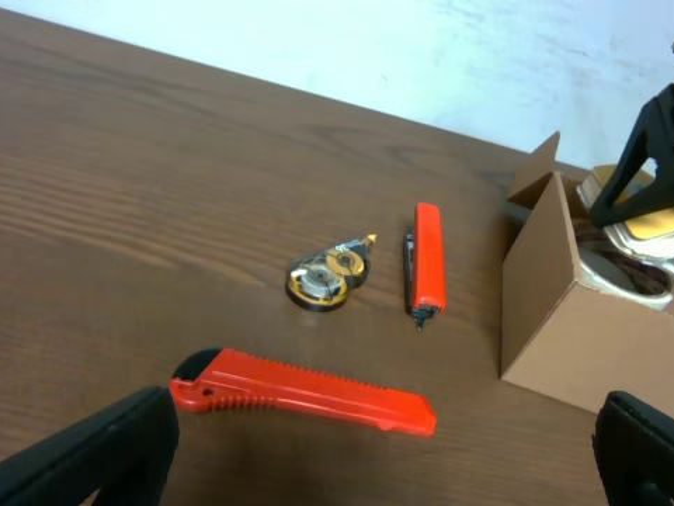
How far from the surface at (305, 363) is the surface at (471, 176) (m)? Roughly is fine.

Close to 0.33 meters.

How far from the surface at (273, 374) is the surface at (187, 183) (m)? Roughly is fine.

Close to 0.21 meters.

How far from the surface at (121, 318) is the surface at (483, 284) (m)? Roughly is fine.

Close to 0.27 meters.

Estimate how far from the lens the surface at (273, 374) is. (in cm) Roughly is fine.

Looks like 26 centimeters.

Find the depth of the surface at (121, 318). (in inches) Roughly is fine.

11 inches, roughly.

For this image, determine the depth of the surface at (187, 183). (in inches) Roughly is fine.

16 inches from the camera.

